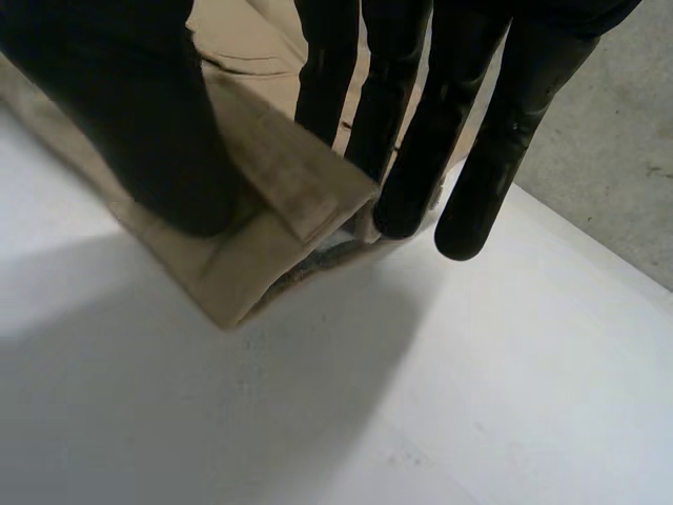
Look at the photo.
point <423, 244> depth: 21.9 cm
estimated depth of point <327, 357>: 12.1 cm
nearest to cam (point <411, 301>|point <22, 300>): point <22, 300>
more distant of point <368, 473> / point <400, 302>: point <400, 302>
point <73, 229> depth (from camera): 11.0 cm
